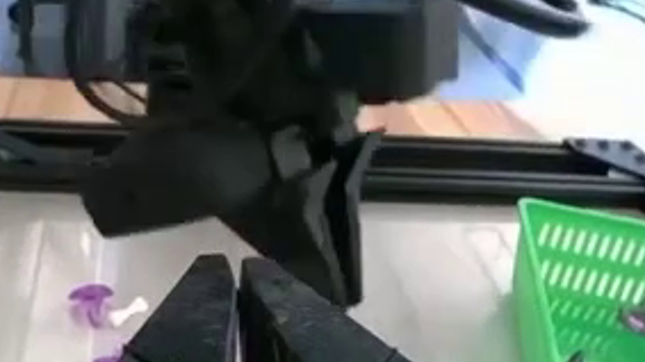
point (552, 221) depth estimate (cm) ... 48.1
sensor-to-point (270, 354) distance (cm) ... 8.7
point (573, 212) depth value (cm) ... 48.0
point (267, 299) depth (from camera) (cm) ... 9.0
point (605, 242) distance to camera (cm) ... 48.5
